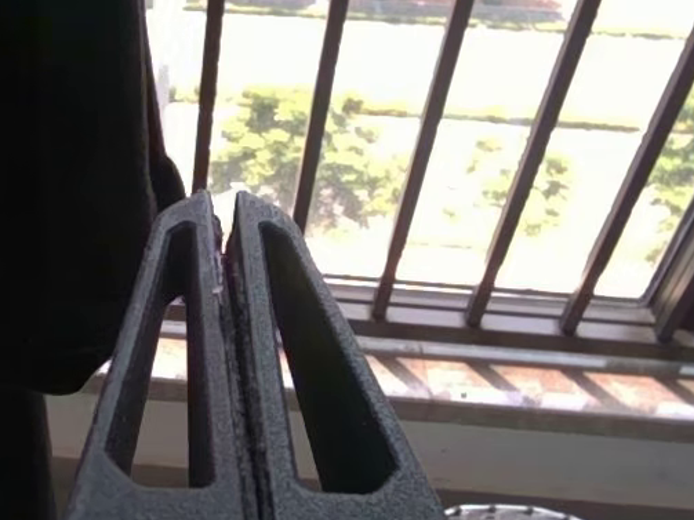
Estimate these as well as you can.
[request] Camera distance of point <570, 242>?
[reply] About 134.3 centimetres.
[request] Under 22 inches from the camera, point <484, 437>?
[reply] No.
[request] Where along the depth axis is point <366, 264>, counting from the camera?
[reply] It's 132.1 centimetres away.
